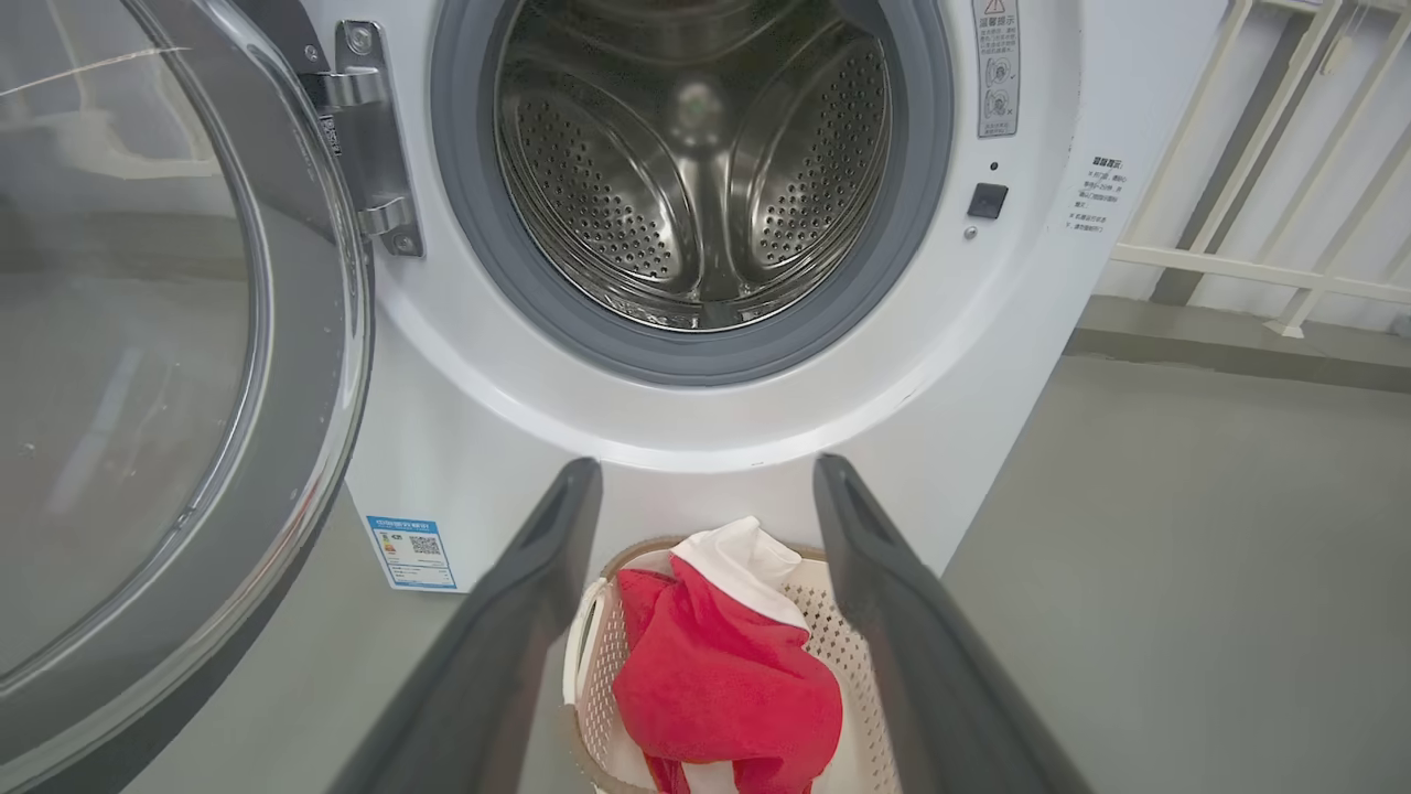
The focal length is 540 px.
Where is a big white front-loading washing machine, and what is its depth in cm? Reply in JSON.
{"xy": [732, 222], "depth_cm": 72.5}
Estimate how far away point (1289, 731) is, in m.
0.546
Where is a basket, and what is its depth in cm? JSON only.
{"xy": [614, 764], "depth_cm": 44.2}
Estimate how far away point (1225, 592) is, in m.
0.708
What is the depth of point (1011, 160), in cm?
36.5
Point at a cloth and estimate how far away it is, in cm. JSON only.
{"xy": [722, 687], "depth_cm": 40.4}
